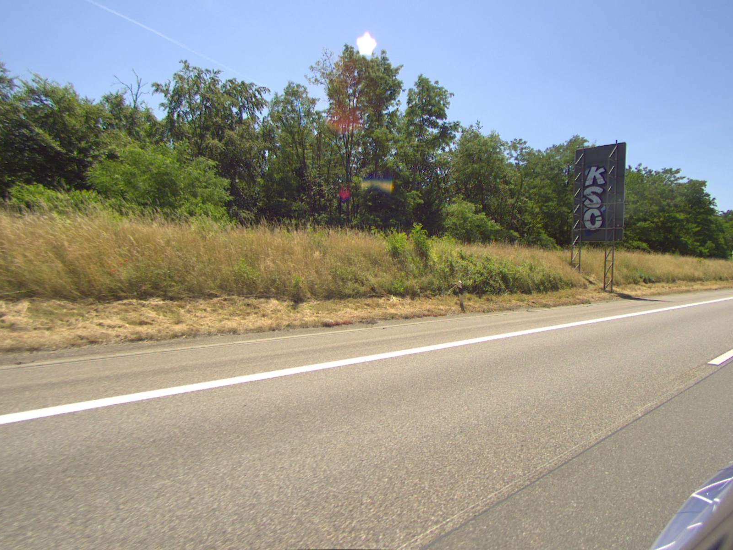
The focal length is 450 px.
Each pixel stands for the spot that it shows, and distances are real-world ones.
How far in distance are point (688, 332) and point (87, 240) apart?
587 inches

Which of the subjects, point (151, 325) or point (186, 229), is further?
point (186, 229)

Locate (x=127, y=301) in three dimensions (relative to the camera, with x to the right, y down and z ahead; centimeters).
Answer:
(-565, 60, 1044)

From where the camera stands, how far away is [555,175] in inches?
1960

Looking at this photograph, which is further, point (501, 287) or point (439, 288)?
point (501, 287)

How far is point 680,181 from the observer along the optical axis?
7436 cm

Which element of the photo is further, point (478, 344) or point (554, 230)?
point (554, 230)

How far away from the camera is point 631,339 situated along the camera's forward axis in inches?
393

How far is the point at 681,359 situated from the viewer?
7900mm

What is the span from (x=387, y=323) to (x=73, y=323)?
296 inches

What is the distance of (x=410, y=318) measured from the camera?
13.8 m

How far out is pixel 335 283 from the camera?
49.9 feet

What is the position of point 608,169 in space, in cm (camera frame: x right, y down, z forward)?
(1531, -643, 2967)

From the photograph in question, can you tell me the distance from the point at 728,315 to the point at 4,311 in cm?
2072

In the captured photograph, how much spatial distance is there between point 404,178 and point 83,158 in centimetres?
2771

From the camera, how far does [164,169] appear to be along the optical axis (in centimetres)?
2143

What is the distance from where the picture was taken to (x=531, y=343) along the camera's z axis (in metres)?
9.54

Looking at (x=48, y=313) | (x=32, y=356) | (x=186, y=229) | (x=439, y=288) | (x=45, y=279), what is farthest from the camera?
(x=439, y=288)

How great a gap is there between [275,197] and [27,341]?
2981 centimetres

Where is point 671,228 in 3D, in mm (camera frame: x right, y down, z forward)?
(48331, -7174, 74979)

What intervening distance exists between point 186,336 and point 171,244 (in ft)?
13.4

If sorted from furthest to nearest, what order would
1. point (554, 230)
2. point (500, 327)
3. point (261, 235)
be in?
point (554, 230) > point (261, 235) > point (500, 327)

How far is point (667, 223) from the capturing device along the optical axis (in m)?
73.6
